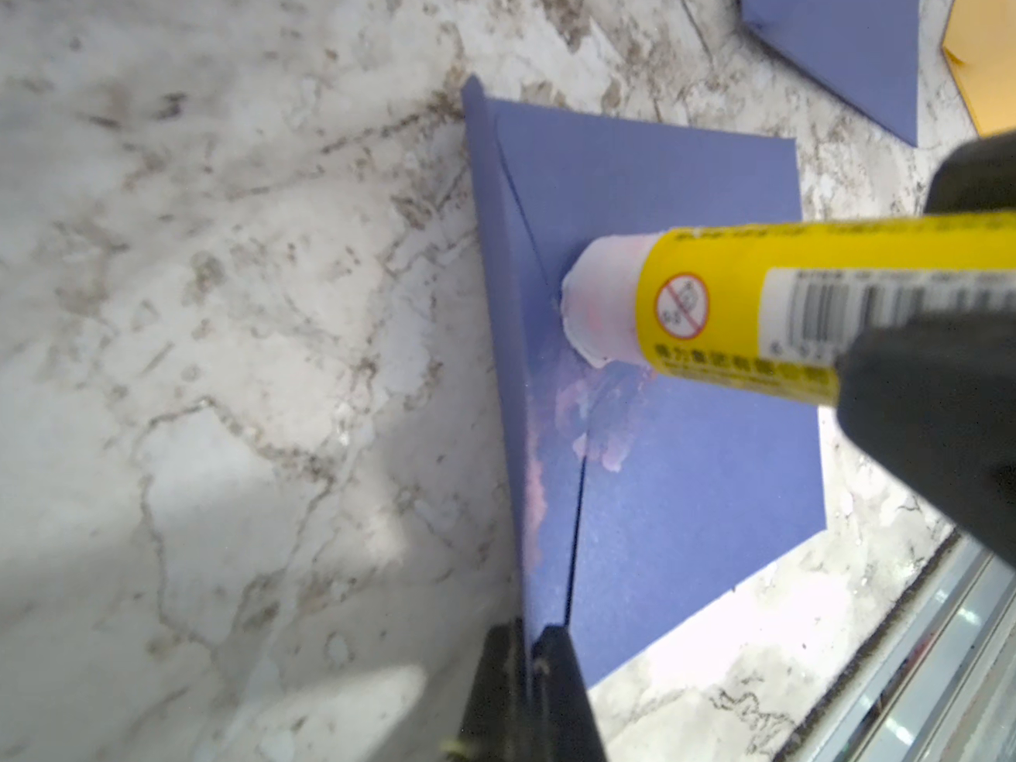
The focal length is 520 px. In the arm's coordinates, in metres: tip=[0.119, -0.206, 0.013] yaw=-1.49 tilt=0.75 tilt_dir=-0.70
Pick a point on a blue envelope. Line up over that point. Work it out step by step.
Blue envelope: pixel (692, 442)
Spot straight below the gripper: (505, 637)
Error right in the image ~ 0.048 m
Error up in the image ~ 0.031 m
Image right, in the arm's axes = (cos(yaw), sin(yaw)) = (cos(-1.49), sin(-1.49)) = (0.081, -0.997)
Image up, in the arm's axes = (-sin(yaw), cos(yaw)) = (0.997, 0.081)
Move = error right * image right + error up * image up = 0.048 * (0.081, -0.997) + 0.031 * (0.997, 0.081) = (0.035, -0.045) m
New position = tip + move = (0.119, -0.206) + (0.035, -0.045) = (0.154, -0.251) m
Distance to move = sqrt(0.035**2 + (-0.045)**2) = 0.057 m
Lined up already (within 0.02 m)? 0.057 >= 0.02, so no
